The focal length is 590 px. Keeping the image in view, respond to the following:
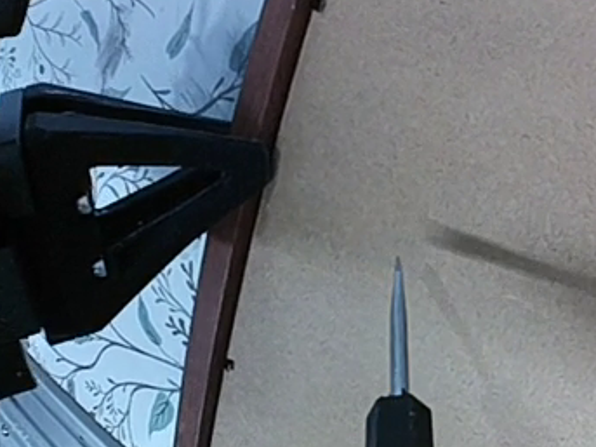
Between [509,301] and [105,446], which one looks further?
[105,446]

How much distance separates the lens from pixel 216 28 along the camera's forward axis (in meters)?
0.232

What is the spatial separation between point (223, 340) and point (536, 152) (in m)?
0.138

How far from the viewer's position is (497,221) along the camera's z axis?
150 millimetres

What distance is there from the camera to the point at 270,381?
0.691ft

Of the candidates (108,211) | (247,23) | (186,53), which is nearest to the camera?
(108,211)

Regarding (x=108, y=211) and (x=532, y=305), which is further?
(x=108, y=211)

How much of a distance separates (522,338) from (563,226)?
0.105ft

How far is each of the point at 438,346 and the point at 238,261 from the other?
85mm

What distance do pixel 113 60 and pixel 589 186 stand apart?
235mm

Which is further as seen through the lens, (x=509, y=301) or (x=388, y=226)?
(x=388, y=226)

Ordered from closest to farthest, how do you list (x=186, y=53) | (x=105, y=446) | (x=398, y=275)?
(x=398, y=275), (x=186, y=53), (x=105, y=446)

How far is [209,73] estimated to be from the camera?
0.235m

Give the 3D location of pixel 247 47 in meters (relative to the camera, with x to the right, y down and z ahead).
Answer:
(-0.020, -0.067, 0.220)

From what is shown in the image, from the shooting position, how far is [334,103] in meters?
0.185

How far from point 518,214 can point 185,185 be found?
0.110 m

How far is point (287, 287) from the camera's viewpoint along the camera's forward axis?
0.202 metres

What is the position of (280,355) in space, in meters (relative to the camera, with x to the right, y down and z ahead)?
(-0.007, 0.046, 0.207)

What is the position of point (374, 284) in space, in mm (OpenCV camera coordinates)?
(23, 18, 178)

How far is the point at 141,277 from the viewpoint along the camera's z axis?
0.593ft

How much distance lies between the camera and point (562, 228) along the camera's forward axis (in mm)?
139

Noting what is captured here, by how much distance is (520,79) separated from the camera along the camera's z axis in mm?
144

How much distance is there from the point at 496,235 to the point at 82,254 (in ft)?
0.377
